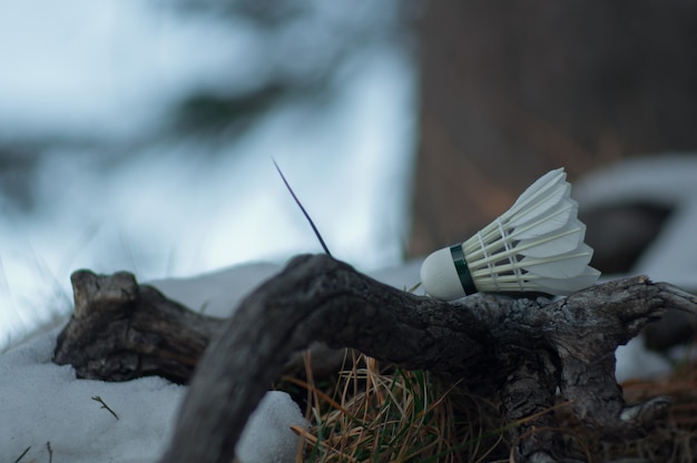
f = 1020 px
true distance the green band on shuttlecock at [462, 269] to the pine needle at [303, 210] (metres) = 0.085
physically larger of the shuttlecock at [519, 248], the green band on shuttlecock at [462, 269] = shuttlecock
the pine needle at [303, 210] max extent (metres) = 0.055
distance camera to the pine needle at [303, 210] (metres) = 0.498
